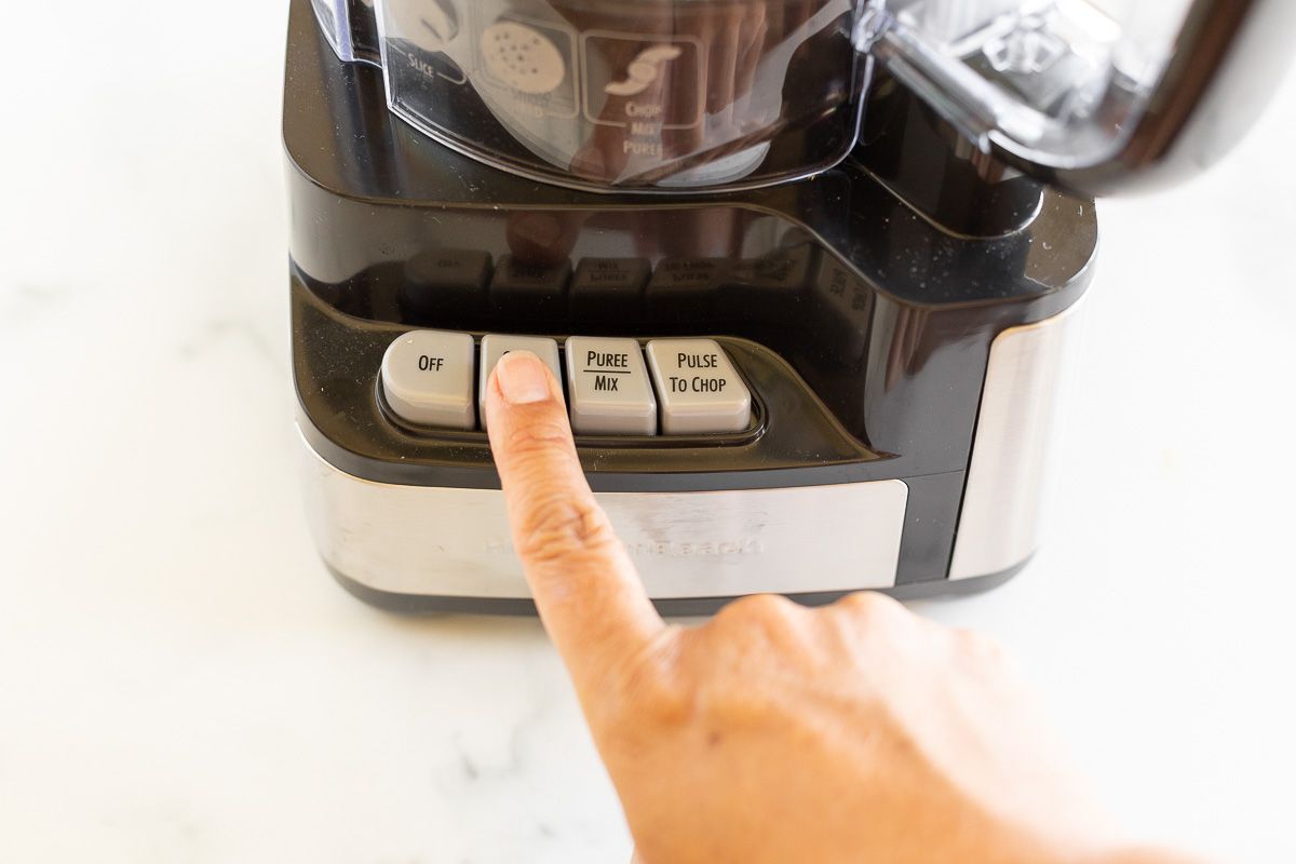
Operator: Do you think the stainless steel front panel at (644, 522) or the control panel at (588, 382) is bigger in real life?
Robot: my pick is the stainless steel front panel
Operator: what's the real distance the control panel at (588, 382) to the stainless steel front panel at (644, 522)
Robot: Roughly 4.1 centimeters in a straight line.
